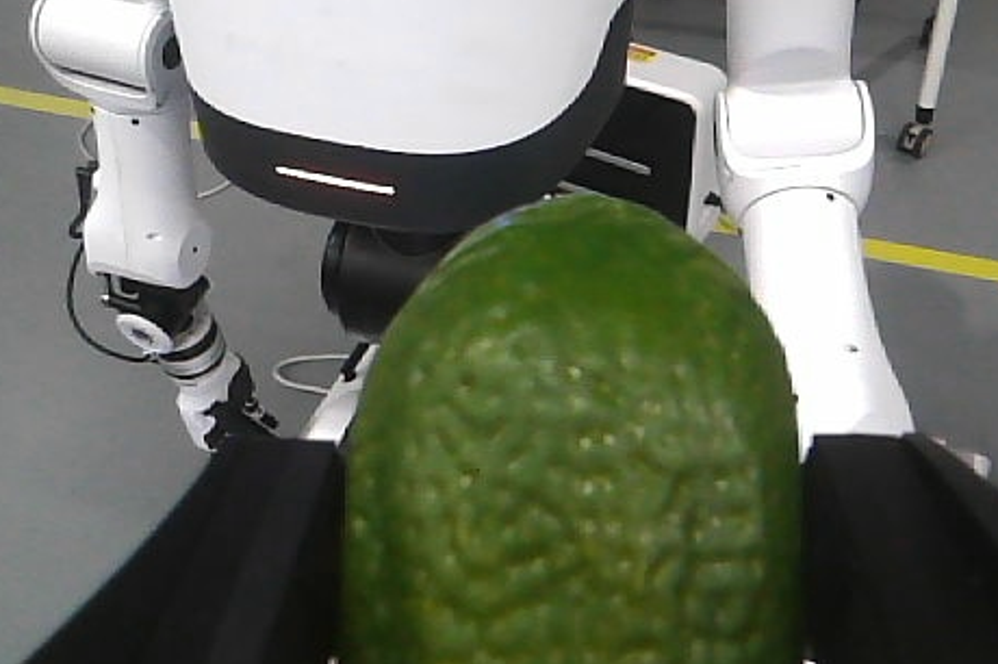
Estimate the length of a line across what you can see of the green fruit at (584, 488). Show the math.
True size ≈ 4.4 cm
Opposite edges: (348, 488), (799, 488)
Size in pixels = 799 − 348 = 451 px
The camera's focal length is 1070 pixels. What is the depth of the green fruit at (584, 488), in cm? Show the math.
Distance from the camera = focal length × true size ÷ size in pixels = 1070 × 4.4 ÷ 451 = 10.4 cm
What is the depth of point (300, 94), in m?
0.61
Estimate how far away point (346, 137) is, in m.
0.62
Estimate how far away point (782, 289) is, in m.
0.63
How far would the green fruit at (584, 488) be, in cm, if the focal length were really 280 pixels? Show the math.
Distance from the camera = focal length × true size ÷ size in pixels = 280 × 4.4 ÷ 451 = 2.7 cm
